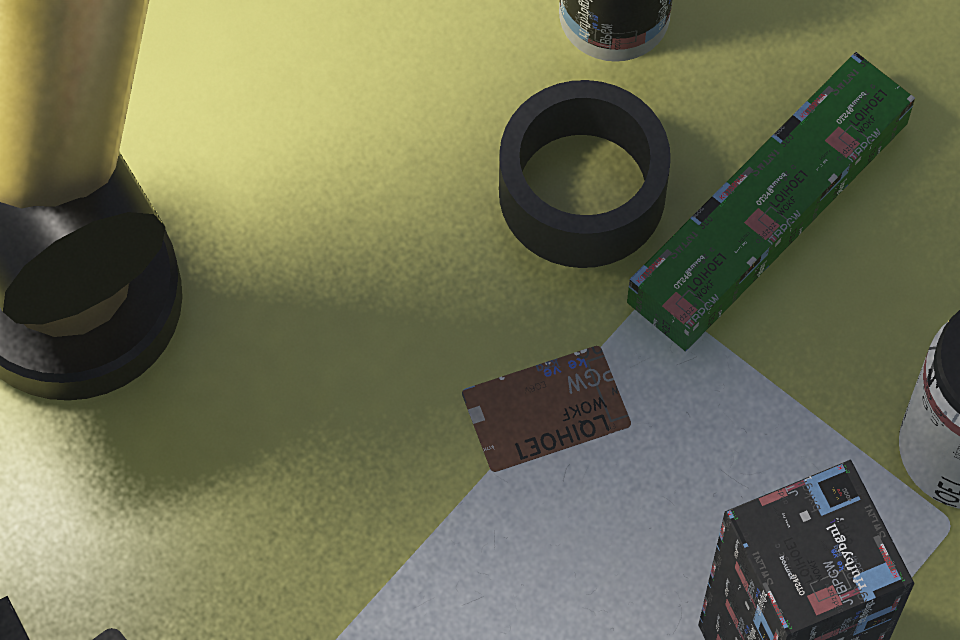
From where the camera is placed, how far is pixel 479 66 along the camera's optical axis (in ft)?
5.811

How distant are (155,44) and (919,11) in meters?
0.467

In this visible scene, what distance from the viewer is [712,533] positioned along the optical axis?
1653mm

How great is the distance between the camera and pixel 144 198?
1.551 metres

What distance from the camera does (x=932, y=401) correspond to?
1566 millimetres

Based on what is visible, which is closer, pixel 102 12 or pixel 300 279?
pixel 102 12

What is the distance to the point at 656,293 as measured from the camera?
167.2 cm

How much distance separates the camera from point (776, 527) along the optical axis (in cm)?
145.2

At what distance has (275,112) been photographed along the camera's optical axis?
1.759m

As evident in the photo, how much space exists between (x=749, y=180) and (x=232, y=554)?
1.212 feet

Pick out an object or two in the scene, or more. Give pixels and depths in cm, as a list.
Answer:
- box (769, 201): 169.5 cm

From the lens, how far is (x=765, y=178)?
1.701 m

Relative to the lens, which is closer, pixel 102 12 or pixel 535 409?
pixel 102 12

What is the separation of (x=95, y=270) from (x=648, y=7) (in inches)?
14.84

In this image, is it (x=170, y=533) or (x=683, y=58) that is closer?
(x=170, y=533)

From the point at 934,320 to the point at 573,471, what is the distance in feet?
0.761

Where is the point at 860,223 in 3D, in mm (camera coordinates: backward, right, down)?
(-1730, 225, -57)

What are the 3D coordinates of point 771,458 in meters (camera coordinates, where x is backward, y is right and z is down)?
(-1.670, 0.167, 0.079)
